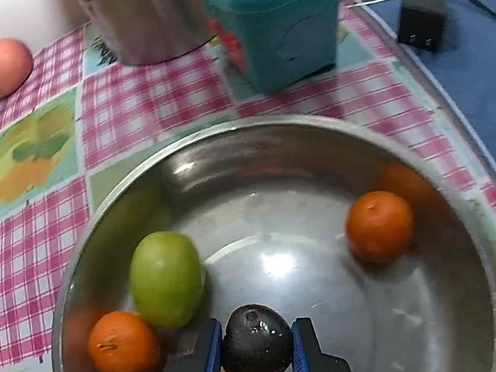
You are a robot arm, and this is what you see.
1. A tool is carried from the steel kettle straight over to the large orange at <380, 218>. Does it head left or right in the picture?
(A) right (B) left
(A)
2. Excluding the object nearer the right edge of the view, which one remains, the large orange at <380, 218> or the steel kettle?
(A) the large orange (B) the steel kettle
(B)
